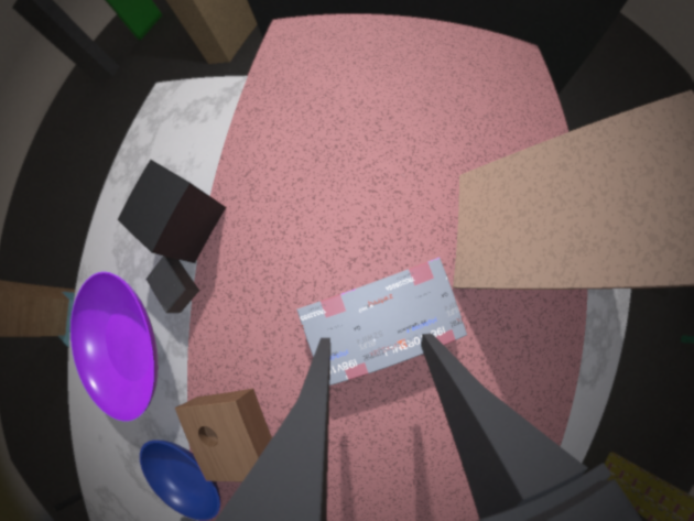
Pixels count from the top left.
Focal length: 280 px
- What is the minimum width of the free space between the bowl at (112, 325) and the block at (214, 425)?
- 2.5 cm
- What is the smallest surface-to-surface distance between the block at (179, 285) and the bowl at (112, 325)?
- 1.4 cm
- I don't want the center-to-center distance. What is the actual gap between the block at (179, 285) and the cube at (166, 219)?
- 0.6 cm
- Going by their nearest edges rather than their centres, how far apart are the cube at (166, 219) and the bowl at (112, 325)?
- 4.7 cm
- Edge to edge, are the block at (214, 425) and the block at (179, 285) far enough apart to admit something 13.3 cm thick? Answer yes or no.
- No
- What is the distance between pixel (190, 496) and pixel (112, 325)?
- 20.6 cm
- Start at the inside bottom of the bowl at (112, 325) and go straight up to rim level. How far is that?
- 3.2 cm
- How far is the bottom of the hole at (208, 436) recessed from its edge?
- 1.0 cm
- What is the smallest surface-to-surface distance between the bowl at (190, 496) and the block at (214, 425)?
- 0.4 cm
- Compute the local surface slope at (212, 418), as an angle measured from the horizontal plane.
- 0°
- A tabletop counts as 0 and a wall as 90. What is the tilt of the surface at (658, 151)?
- 62°
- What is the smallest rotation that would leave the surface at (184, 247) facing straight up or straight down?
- 90°
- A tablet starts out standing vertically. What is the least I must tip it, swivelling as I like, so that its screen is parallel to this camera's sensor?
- 81°
